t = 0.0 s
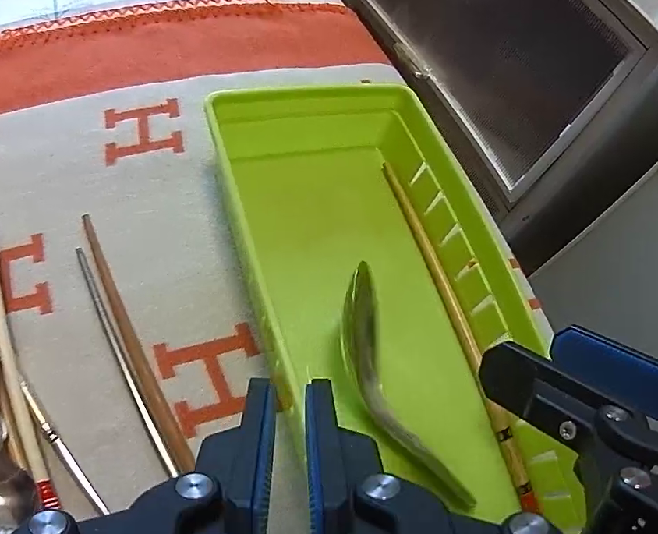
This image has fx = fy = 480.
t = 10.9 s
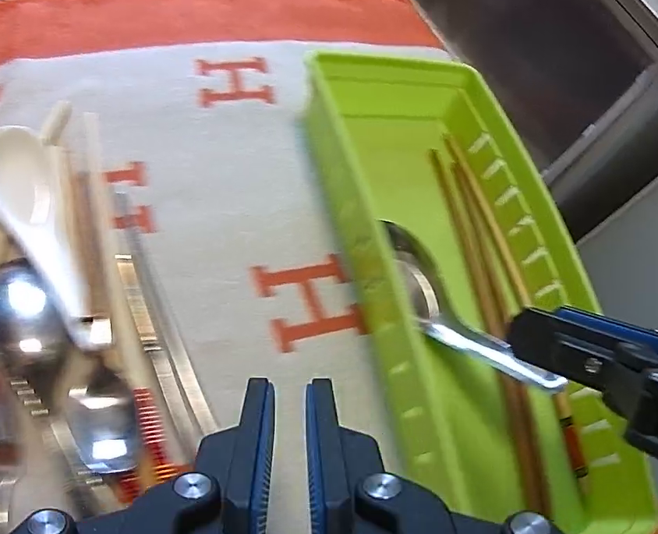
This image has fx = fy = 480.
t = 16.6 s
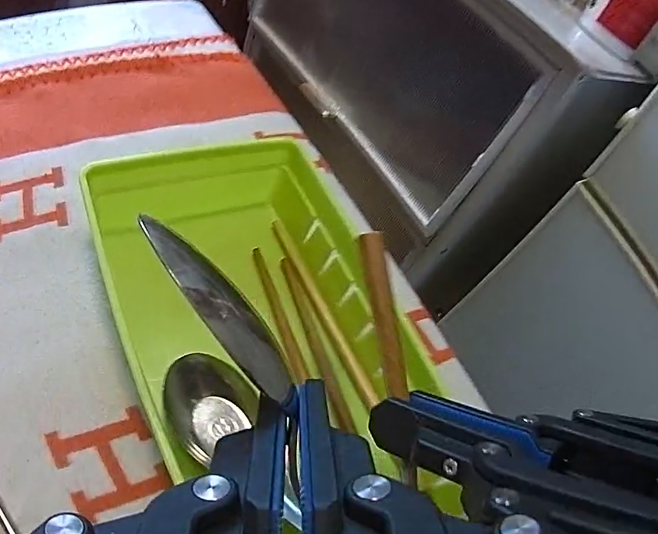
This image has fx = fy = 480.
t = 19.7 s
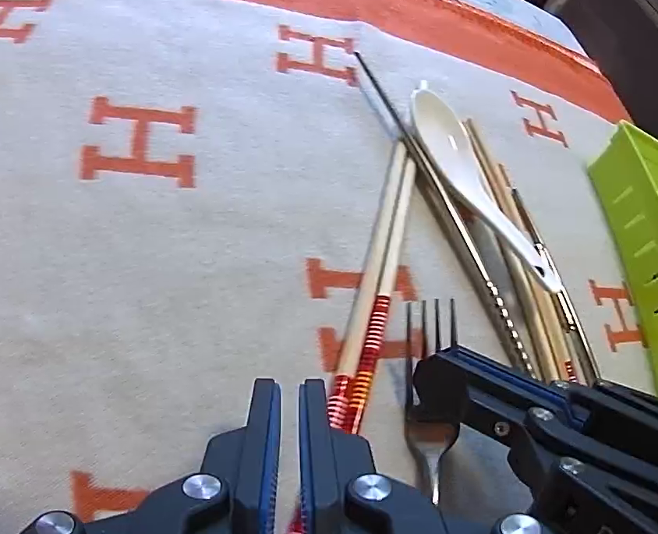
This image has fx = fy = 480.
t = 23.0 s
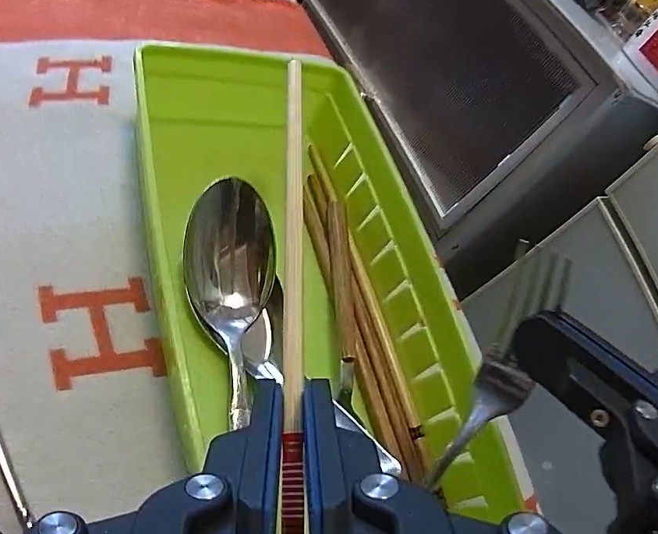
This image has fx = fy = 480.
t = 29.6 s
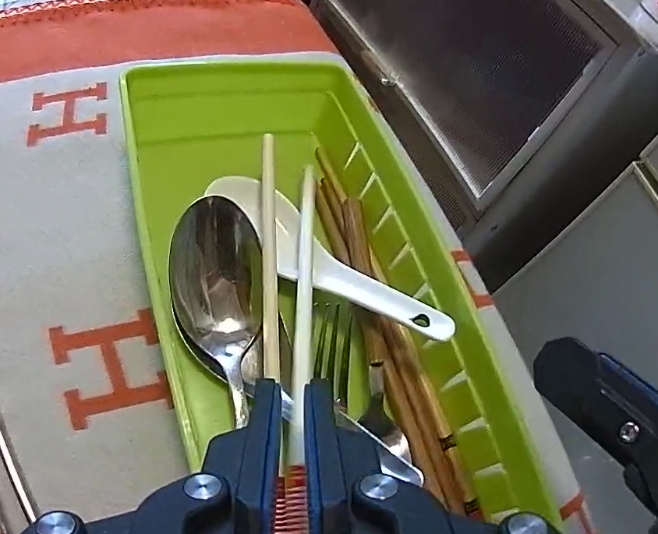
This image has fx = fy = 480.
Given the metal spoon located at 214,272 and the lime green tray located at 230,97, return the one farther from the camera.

The lime green tray

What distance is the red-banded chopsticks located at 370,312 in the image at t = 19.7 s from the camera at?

About 18.3 centimeters

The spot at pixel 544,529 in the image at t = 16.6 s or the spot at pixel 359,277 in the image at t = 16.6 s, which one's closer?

The spot at pixel 544,529 in the image at t = 16.6 s

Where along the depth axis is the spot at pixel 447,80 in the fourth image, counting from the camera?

About 28.7 centimeters

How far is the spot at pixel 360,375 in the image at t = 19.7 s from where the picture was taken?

About 16.7 centimeters

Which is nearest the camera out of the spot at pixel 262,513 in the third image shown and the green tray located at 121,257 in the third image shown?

The spot at pixel 262,513 in the third image shown

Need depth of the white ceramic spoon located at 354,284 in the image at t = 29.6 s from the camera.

About 19.5 centimeters

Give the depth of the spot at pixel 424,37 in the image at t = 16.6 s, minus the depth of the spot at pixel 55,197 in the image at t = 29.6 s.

36.8 centimeters

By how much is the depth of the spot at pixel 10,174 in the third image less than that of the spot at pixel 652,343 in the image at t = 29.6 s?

20.4 centimeters

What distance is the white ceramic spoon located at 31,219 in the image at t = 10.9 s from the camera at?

About 19.7 centimeters

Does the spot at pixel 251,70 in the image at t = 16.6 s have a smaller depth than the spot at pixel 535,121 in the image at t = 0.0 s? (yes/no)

Yes

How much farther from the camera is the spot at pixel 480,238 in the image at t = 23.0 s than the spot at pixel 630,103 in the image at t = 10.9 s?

15.9 centimeters

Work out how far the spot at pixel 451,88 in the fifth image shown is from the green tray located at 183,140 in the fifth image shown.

About 48.8 centimeters

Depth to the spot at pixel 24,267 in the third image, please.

About 20.8 centimeters

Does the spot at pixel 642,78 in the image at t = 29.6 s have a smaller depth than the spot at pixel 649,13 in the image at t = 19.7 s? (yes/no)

Yes

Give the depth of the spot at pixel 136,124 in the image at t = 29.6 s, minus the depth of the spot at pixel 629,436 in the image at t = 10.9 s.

12.1 centimeters

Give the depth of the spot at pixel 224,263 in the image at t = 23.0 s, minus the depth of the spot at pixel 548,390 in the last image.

6.0 centimeters

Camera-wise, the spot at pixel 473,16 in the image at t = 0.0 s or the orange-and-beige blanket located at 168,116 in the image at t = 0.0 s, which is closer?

The orange-and-beige blanket located at 168,116 in the image at t = 0.0 s

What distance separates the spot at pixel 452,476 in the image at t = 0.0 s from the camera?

About 20.1 centimeters

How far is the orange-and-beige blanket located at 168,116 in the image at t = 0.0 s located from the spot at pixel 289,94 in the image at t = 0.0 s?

About 8.1 centimeters

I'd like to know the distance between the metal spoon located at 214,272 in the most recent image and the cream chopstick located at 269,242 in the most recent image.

About 2.7 centimeters

